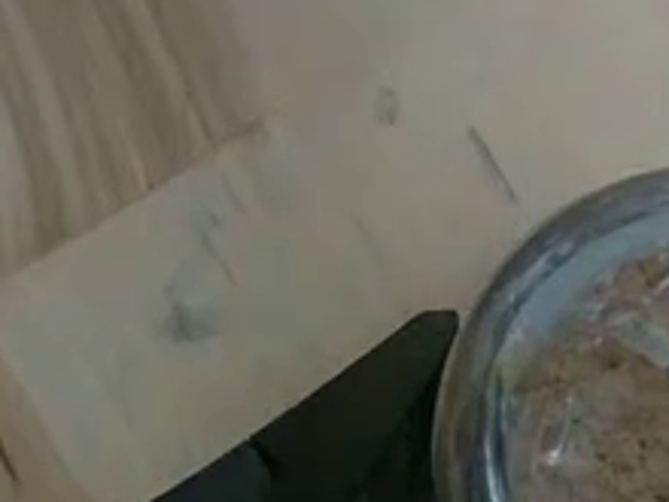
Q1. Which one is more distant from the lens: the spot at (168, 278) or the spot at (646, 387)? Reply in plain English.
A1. the spot at (168, 278)

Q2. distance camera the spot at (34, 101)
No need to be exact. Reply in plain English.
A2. Around 5 inches.

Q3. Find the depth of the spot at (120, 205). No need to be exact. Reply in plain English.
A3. About 5 inches.

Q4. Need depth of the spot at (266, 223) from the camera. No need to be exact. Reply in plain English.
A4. Its depth is about 5 inches.

